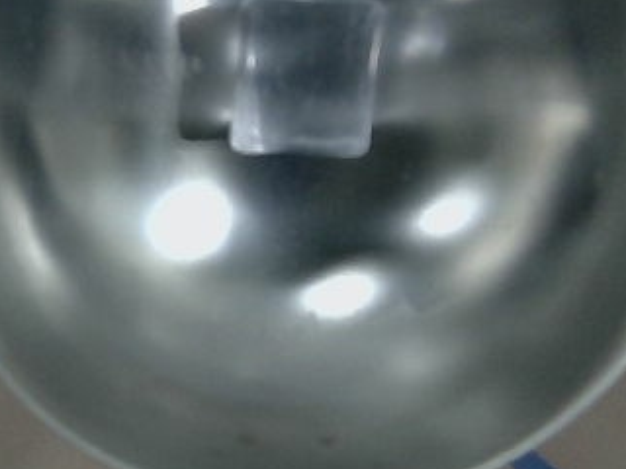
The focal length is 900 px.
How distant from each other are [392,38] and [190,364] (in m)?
0.047

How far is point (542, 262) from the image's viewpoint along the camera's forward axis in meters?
0.108

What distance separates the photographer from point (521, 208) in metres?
0.111

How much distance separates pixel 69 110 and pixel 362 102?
0.036 m

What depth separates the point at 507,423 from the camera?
0.322ft

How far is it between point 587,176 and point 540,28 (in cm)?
1.9

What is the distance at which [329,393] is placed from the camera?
3.96 inches

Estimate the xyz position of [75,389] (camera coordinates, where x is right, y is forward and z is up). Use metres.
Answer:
(-0.027, 0.100, -0.018)

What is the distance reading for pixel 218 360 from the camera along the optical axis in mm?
103

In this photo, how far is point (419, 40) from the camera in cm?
11.4

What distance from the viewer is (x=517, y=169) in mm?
113

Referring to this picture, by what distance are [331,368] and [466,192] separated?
2.7cm

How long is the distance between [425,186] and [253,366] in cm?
3.0

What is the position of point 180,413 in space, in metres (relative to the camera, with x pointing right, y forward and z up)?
(-0.015, 0.099, -0.020)

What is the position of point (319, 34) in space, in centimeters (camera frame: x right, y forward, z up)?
(0.1, 11.1, 2.4)

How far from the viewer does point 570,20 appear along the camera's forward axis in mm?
116

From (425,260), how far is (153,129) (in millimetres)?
37

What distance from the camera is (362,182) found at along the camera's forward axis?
111mm
